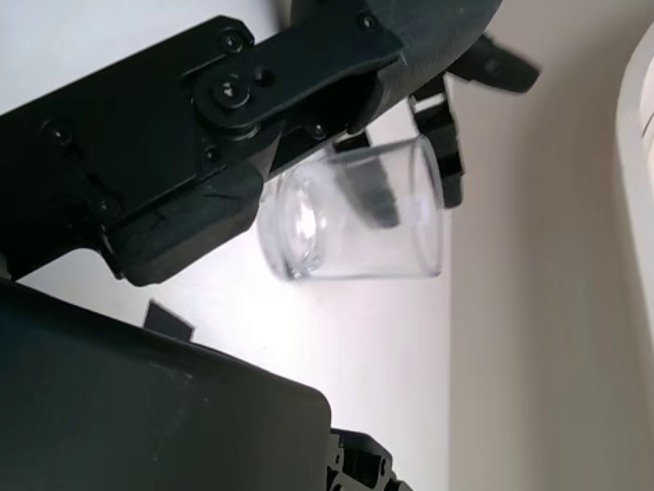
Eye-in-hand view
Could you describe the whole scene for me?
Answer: Black mechanical parts with visible screws reach in from the left, and dark fingers are around a transparent glass tipped on its side. Behind them is a plain whitish surface next to a beige area. A curved white edge of something runs down the right side.
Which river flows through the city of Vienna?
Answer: The Danube flows through Vienna.
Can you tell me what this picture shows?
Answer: It shows a clear, empty-looking glass at the fingers of a black robotic hand, above a pale surface.
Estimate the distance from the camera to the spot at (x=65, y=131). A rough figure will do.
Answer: 3 in
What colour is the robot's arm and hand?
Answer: The robot's arm and hand are black.
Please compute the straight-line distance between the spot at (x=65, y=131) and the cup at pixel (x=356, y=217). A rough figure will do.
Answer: 9 in
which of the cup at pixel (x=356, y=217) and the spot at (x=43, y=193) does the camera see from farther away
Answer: the cup at pixel (x=356, y=217)
